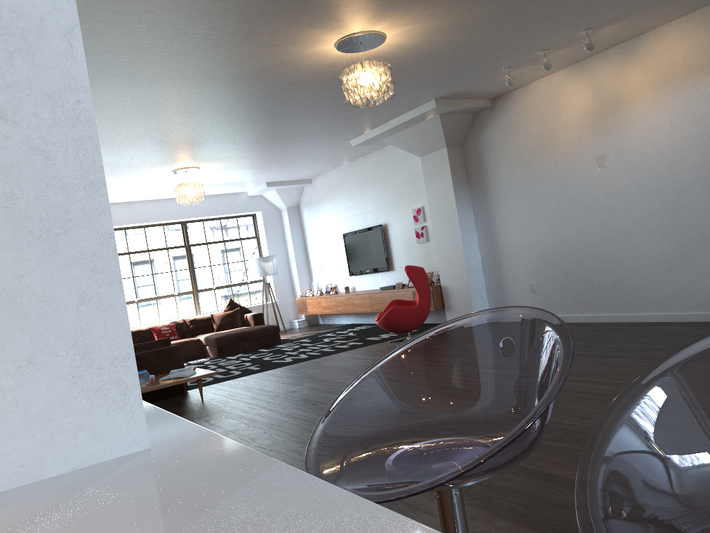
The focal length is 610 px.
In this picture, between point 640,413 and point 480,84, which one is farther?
point 480,84

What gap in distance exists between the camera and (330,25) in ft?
15.5

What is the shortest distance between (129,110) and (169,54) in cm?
145

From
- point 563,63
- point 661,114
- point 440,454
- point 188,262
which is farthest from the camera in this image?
point 188,262

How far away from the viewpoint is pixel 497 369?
1234 millimetres

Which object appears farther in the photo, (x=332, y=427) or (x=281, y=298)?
(x=281, y=298)

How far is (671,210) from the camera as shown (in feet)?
20.7

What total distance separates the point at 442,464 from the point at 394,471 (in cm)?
8

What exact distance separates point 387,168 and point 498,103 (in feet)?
8.72

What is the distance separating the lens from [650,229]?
21.5ft

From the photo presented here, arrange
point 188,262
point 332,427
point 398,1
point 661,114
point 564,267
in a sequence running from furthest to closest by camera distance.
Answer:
point 188,262 > point 564,267 > point 661,114 > point 398,1 > point 332,427

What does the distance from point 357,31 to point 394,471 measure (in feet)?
14.8

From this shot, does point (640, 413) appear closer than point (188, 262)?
Yes

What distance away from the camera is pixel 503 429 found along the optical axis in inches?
45.6

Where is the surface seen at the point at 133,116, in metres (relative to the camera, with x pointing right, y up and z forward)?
(-2.25, 1.52, 6.24)

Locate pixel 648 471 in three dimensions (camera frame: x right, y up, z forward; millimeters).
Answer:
(357, -249, 747)

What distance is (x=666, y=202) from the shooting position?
20.8 feet

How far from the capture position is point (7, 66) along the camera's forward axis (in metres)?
1.13

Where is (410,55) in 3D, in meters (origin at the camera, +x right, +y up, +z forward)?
(0.52, 1.98, 5.76)

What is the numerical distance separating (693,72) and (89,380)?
6443 mm

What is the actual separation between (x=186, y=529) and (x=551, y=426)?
3.28 metres

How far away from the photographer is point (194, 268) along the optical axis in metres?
12.5

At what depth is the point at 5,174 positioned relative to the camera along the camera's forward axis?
1118mm
